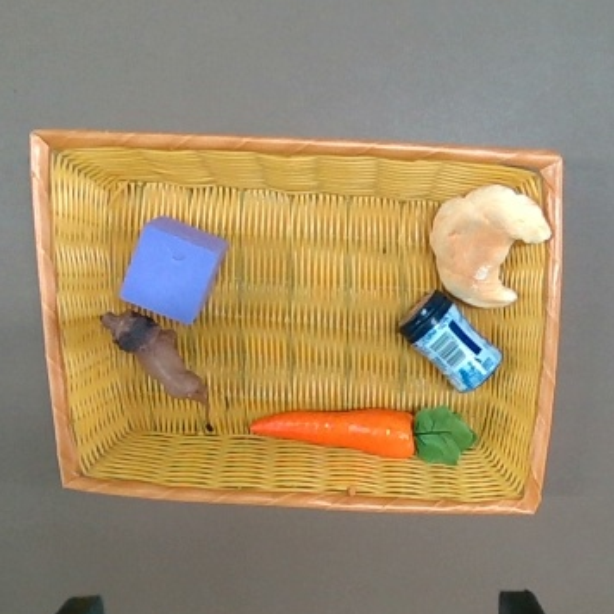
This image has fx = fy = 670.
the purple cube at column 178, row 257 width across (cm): 6.1
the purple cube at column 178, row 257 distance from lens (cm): 50.1
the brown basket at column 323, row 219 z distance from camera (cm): 54.9
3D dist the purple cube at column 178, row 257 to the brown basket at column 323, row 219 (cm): 12.3
